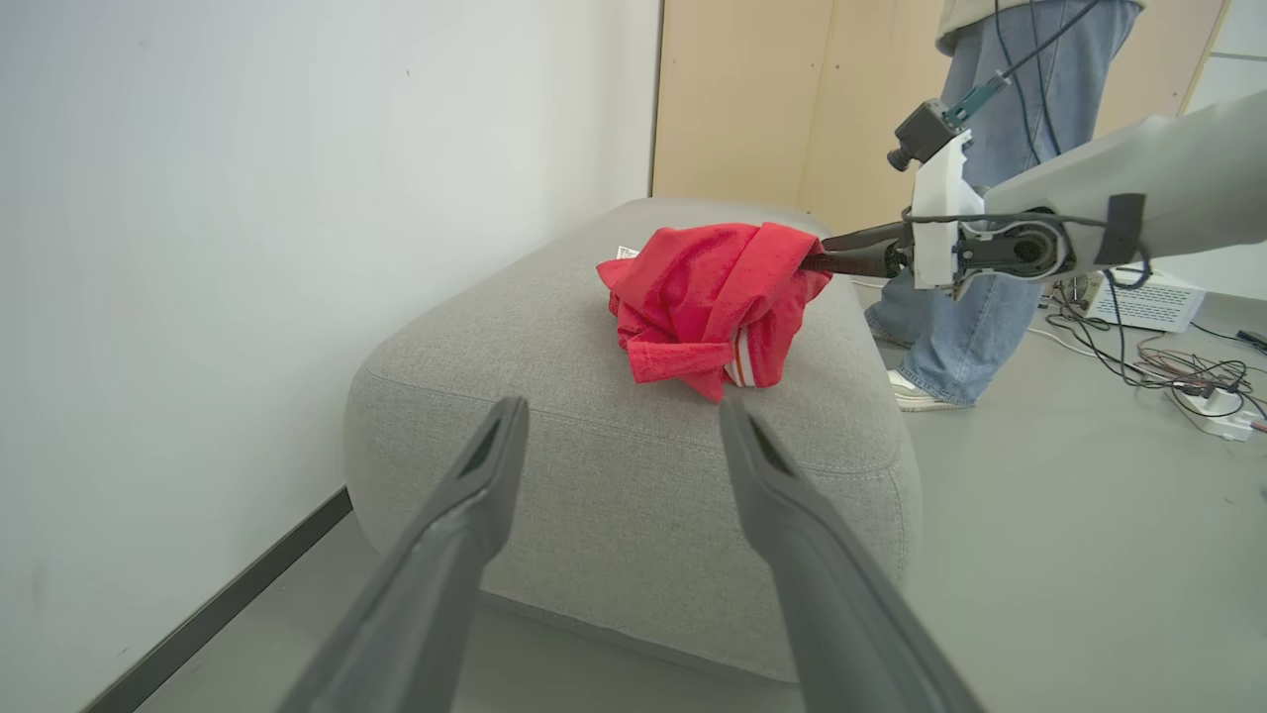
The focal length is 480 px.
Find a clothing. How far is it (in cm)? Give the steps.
Position in the image: (713, 298)
Edge pixels: (701, 227), (746, 385)
Apparent size = √((746 − 701)² + (385 − 227)²) = 164 px
Actual size ≈ 14.6 cm
Depth = focal length × actual size / apparent size = 480 × 14.6 / 164 = 42.7 cm
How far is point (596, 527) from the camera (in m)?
0.45
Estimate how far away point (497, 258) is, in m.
1.07
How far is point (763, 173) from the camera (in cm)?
237.4
